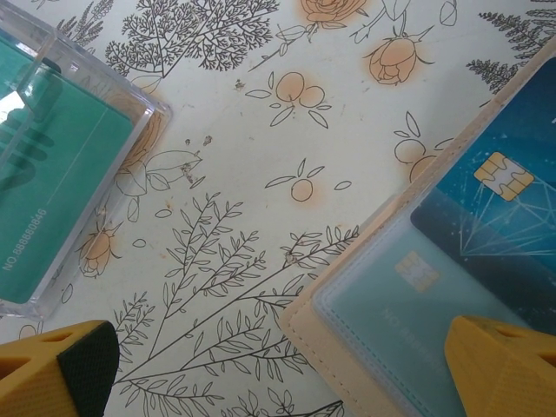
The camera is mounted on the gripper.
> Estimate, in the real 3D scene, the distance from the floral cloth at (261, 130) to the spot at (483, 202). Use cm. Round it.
Around 8 cm.
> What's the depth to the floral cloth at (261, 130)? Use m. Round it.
Around 0.13 m.
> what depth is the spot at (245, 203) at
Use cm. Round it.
Around 13 cm.
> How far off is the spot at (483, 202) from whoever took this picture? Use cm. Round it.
Around 10 cm.
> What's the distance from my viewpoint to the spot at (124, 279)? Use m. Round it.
Around 0.14 m.
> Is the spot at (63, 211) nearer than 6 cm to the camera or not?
No.
